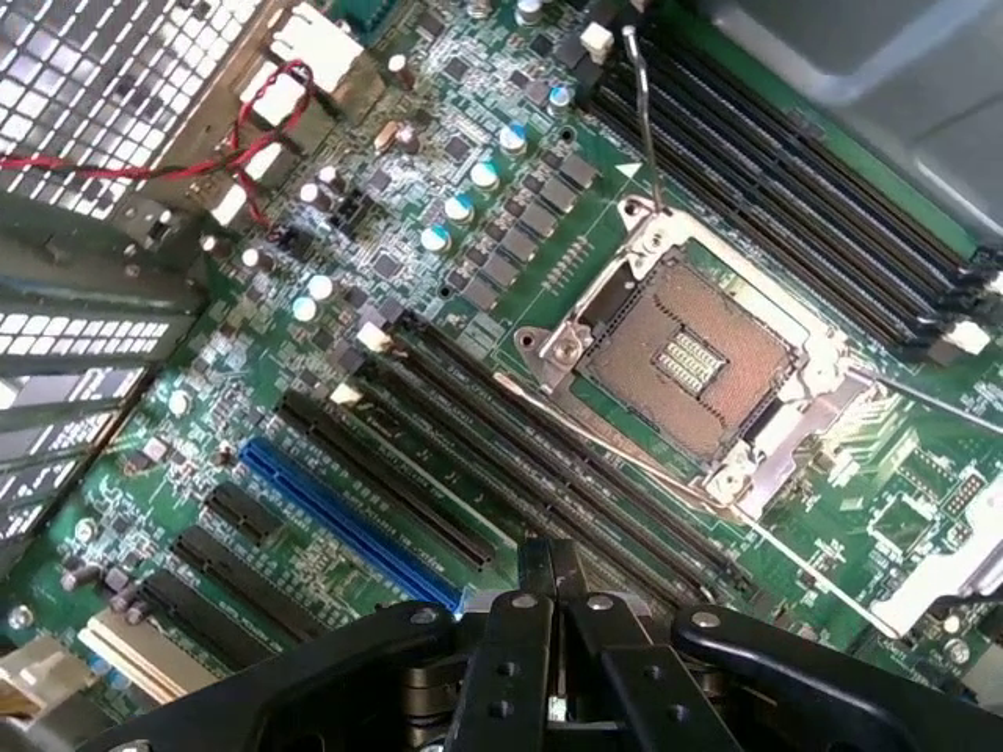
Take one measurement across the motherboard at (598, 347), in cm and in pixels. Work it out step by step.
Actual span ≈ 26.8 cm
Edges: (171, 361), (992, 336)
Apparent span = √((992 − 171)² + (361 − 336)²) = 821 px
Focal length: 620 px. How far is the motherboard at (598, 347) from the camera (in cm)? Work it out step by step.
Depth = focal length × actual span / apparent span = 620 × 26.8 / 821 = 20.2 cm
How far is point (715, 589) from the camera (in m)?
0.21
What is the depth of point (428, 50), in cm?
20.7
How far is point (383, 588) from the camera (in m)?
0.22
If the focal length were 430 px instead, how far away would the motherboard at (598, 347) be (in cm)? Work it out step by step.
Depth = focal length × actual span / apparent span = 430 × 26.8 / 821 = 14.0 cm
